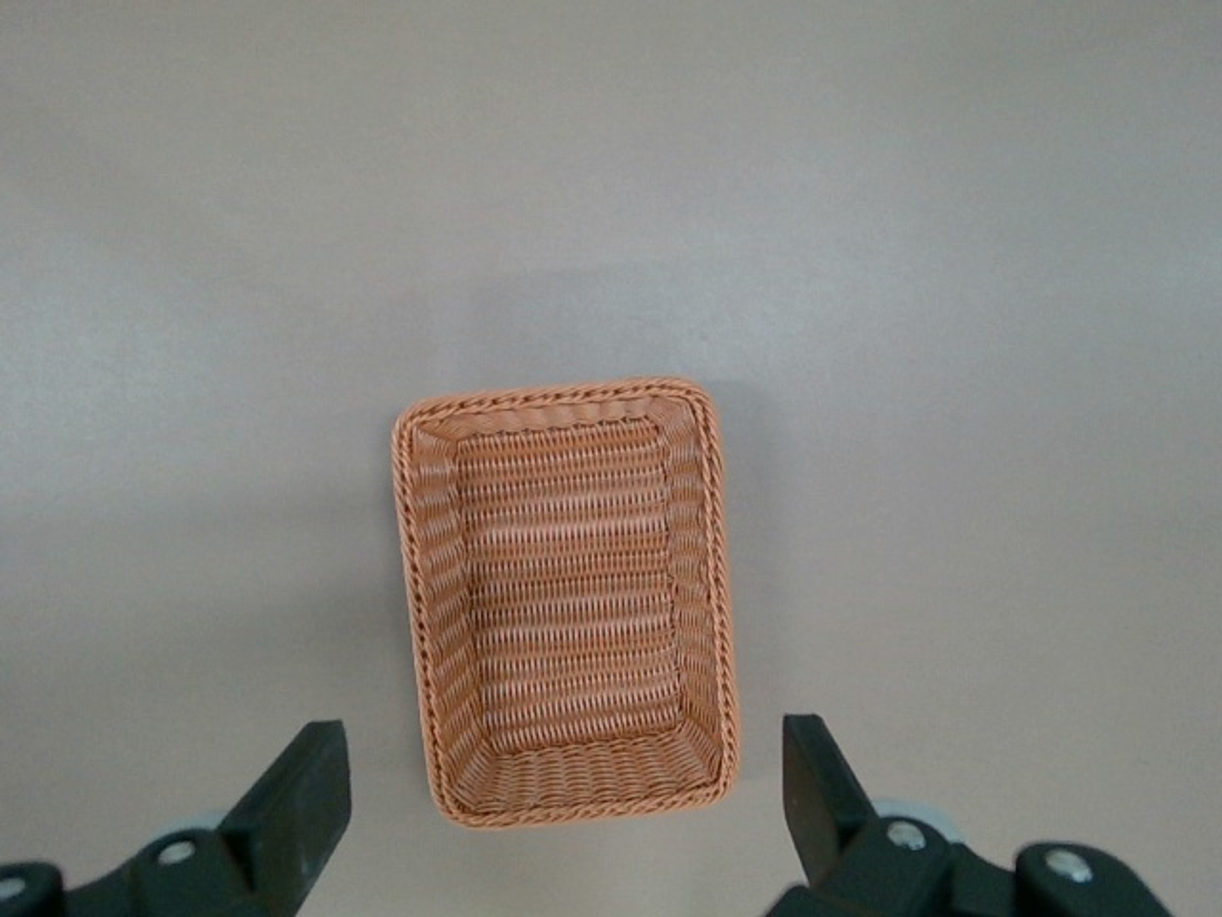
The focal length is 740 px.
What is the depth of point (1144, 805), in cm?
65.5
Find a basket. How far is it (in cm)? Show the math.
Position in the image: (562, 516)
Edge pixels: (550, 388), (589, 818)
Size in the image = √((589 − 550)² + (818 − 388)²) = 432 px
Real size ≈ 34.1 cm
Depth = focal length × real size ÷ size in the image = 740 × 34.1 ÷ 432 = 58.4 cm
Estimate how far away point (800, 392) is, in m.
0.61
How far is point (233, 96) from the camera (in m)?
0.58
